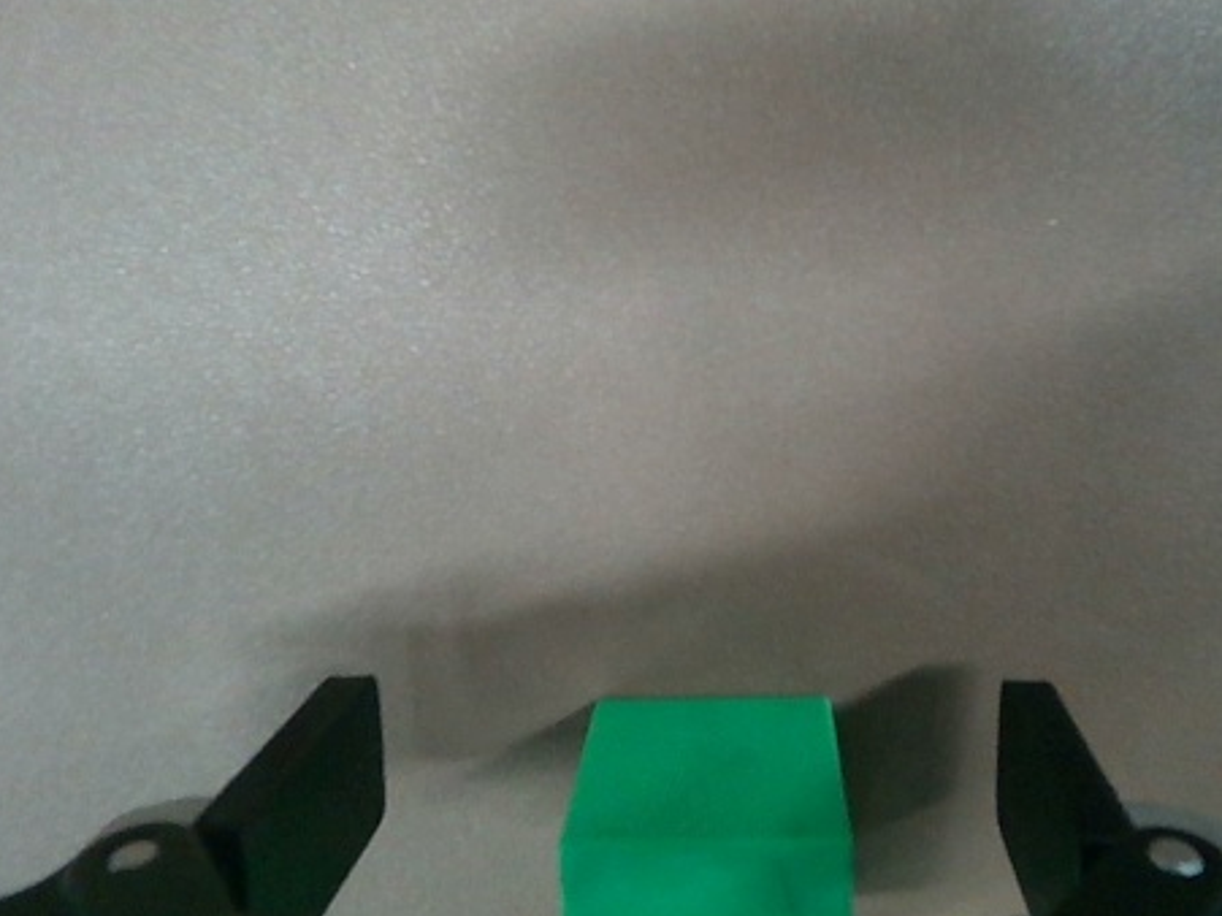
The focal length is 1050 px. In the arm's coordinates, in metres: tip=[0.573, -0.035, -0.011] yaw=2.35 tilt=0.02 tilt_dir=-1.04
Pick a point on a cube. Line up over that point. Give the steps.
Cube: pixel (705, 836)
Spot straight below the gripper: (693, 747)
Error right in the picture ≈ 0.005 m
Error up in the picture ≈ 0.008 m (measured parallel to the ground, though from here the point appears below the landing spot)
Picture right, in the arm's axes = (cos(yaw), sin(yaw)) = (cos(2.35), sin(2.35)) = (-0.703, 0.711)
Picture up, in the arm's axes = (-sin(yaw), cos(yaw)) = (-0.711, -0.703)
Move = error right · picture right + error up · picture up = 0.005 · (-0.703, 0.711) + 0.008 · (-0.711, -0.703) = (-0.009, -0.002) m
New position = tip + move = (0.573, -0.035) + (-0.009, -0.002) = (0.564, -0.037) m
Distance to move = √((-0.009)² + (-0.002)²) = 0.009 m
Already lined up (within 0.02 m)? 0.009 < 0.02, so yes
